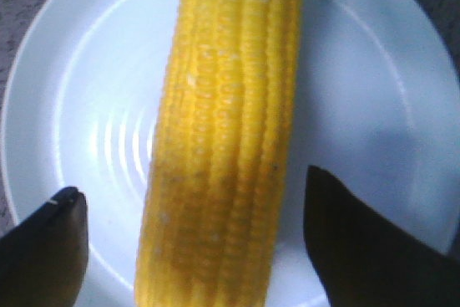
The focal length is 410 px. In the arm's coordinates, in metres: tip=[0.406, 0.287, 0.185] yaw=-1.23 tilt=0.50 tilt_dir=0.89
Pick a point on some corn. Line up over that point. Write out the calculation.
Corn: at (221, 140)
Spot straight below the gripper: (213, 204)
Error right in the image ~ 0.003 m
Error up in the image ~ 0.020 m
Image right, in the arm's axes = (cos(yaw), sin(yaw)) = (cos(-1.23), sin(-1.23)) = (0.334, -0.942)
Image up, in the arm's axes = (-sin(yaw), cos(yaw)) = (0.942, 0.334)
Move = error right * image right + error up * image up = 0.003 * (0.334, -0.942) + 0.020 * (0.942, 0.334) = (0.020, 0.004) m
New position = tip + move = (0.406, 0.287) + (0.020, 0.004) = (0.426, 0.291) m
Length of the move = sqrt(0.020**2 + 0.004**2) = 0.02040 m
Lined up to begin with (within 0.02 m)? 0.02040 >= 0.02, so no
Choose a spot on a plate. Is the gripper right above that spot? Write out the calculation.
Plate: at (377, 109)
Spot straight below the gripper: (213, 204)
Error right in the image ~ 0.055 m
Error up in the image ~ 0.029 m
Image right, in the arm's axes = (cos(yaw), sin(yaw)) = (cos(-1.23), sin(-1.23)) = (0.334, -0.942)
Image up, in the arm's axes = (-sin(yaw), cos(yaw)) = (0.942, 0.334)
Move = error right * image right + error up * image up = 0.055 * (0.334, -0.942) + 0.029 * (0.942, 0.334) = (0.046, -0.042) m
New position = tip + move = (0.406, 0.287) + (0.046, -0.042) = (0.452, 0.245) m
Length of the move = sqrt(0.046**2 + (-0.042)**2) = 0.062 m
Lined up (within 0.02 m)? 0.062 >= 0.02, so no
